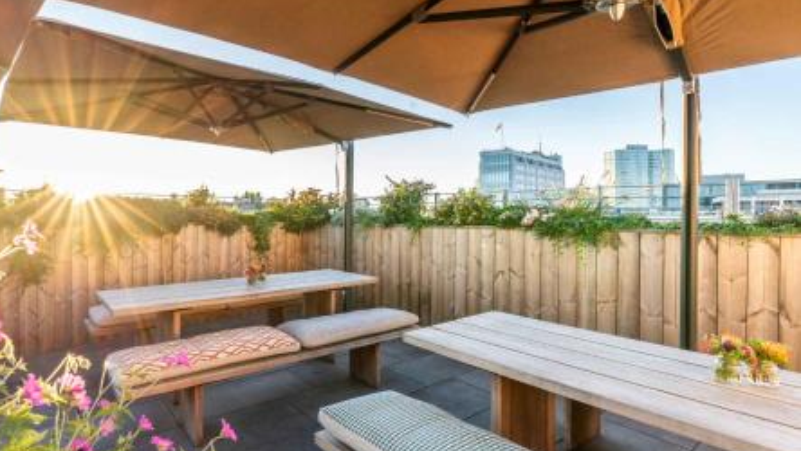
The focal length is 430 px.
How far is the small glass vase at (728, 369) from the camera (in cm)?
171.8
